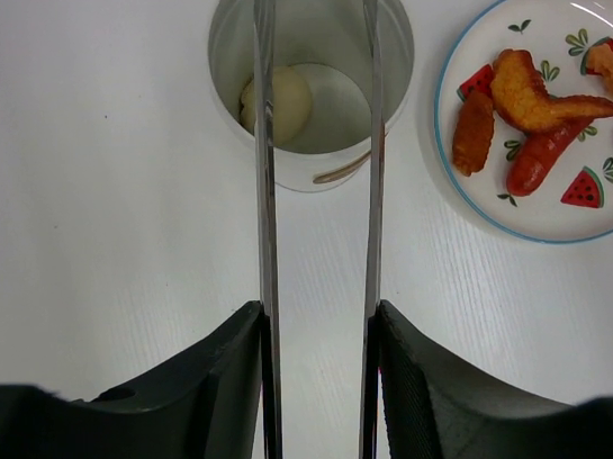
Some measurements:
If the photo were flipped horizontally, which side would the plate near [480, 201] be on, left or right?
Left.
Which side of the photo is the plate near [480, 201] not on, left or right?
Left.
